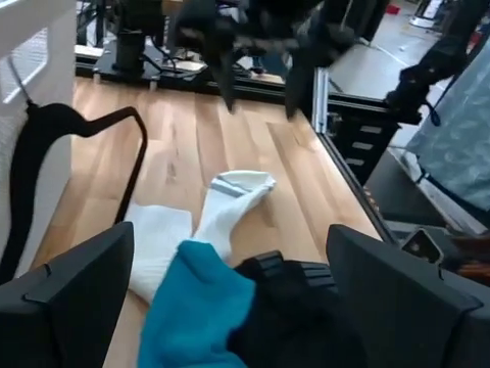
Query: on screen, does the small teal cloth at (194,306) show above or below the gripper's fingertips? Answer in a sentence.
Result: The small teal cloth at (194,306) appears below the gripper's fingertips in the picture.
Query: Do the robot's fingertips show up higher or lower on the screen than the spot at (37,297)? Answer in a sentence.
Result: The robot's fingertips are higher in the picture.
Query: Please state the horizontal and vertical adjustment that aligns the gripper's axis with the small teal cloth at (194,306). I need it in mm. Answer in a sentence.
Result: Shift 16 millimeters to the left and 124 millimeters down.
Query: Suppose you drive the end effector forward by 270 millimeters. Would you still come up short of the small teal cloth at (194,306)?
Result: no
